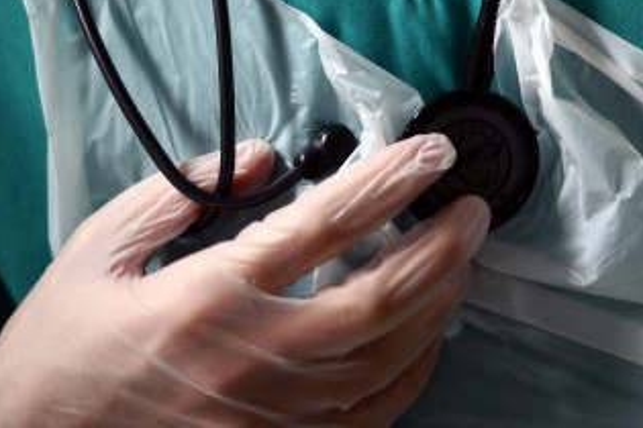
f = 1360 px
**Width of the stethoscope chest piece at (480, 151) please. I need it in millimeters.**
46 mm

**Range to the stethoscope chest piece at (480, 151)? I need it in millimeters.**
437 mm

